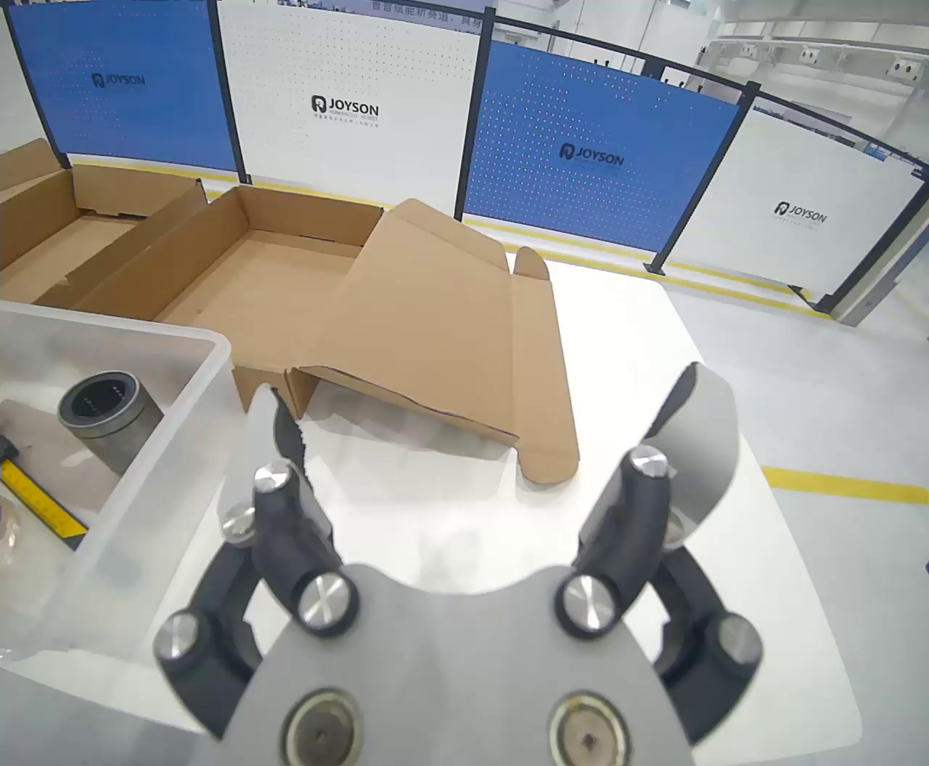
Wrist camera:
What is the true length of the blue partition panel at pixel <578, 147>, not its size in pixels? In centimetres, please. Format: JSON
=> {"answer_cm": 135.2}
